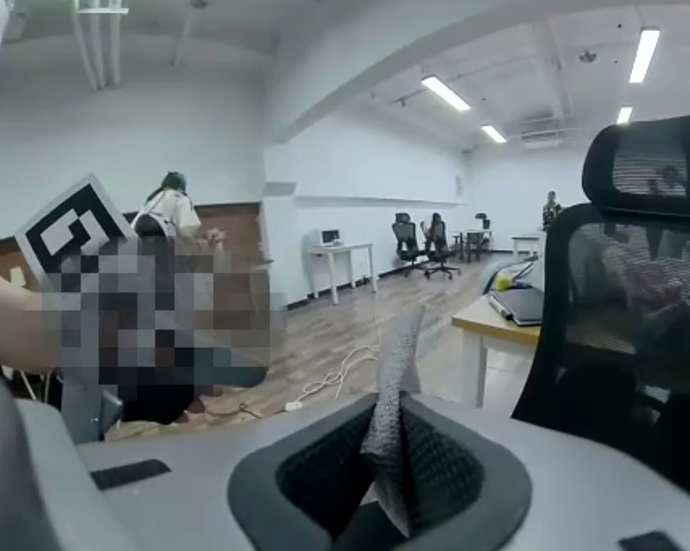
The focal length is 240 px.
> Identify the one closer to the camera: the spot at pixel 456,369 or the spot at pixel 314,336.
the spot at pixel 456,369
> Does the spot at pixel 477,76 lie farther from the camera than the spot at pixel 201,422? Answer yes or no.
yes
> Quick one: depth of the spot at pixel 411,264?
approx. 4.73 m
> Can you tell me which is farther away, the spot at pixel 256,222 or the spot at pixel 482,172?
the spot at pixel 482,172
